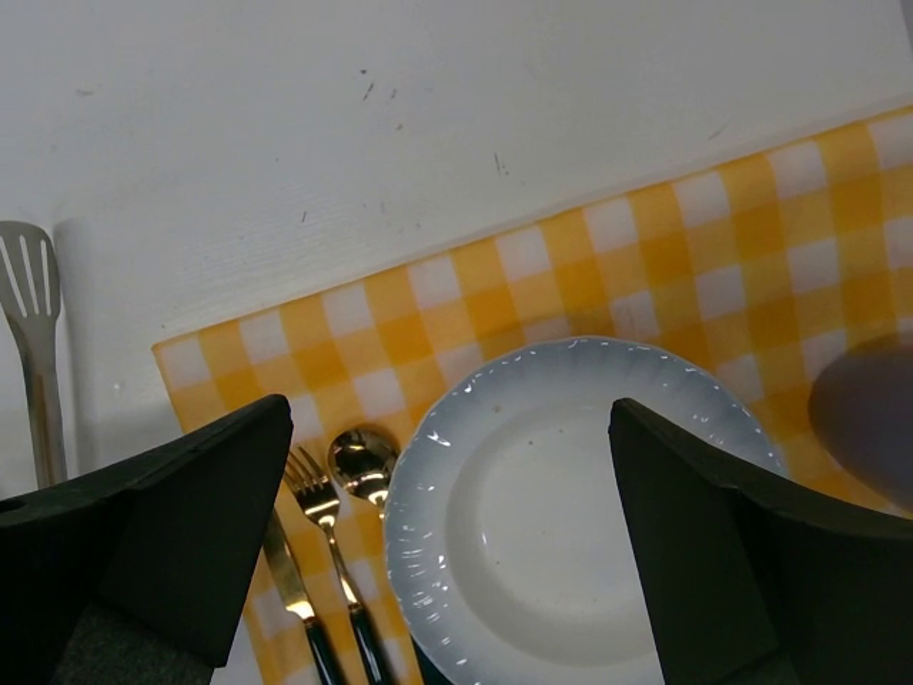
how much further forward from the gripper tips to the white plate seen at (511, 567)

Approximately 2.4cm.

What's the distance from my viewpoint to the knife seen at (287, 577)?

Approximately 33.0cm.

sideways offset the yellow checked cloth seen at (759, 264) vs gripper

15.9cm right.

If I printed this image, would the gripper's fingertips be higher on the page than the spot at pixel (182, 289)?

No.

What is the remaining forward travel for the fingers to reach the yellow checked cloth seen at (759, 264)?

Approximately 14.0cm.

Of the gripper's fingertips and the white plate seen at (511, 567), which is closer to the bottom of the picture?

The white plate seen at (511, 567).

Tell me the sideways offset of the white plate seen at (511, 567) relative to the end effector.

3.0cm right.

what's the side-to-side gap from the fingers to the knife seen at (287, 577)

10.2cm left.

